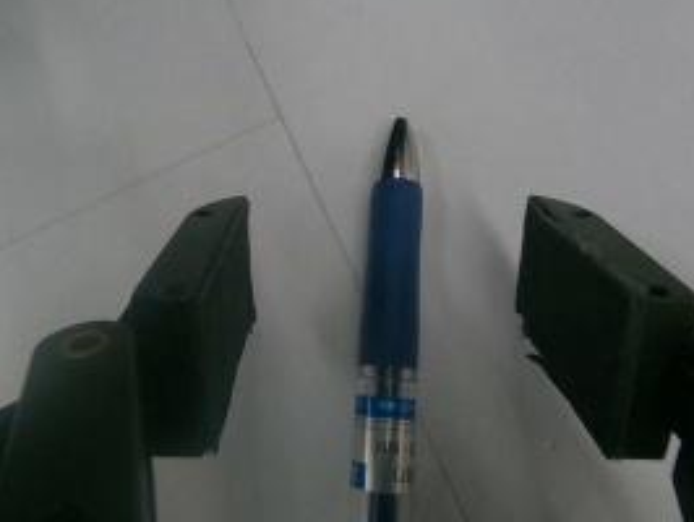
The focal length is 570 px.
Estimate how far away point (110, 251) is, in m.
0.134
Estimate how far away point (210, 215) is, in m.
0.095
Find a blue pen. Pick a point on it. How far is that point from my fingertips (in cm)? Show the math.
Where the fingertips would meet: at (380, 241), depth ≈ 11.2 cm
Blue pen: at (387, 322), depth ≈ 11.0 cm
Forward = object depth − fingertip depth = 11.0 − 11.2 = -0.2 cm
Right of the fingertips ≈ 0.1 cm
Down from the fingertips ≈ 1.6 cm
Total distance = √(forward² + right² + down²) = √((-0.2)² + 0.1² + 1.6²) = 1.6 cm
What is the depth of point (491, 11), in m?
0.140
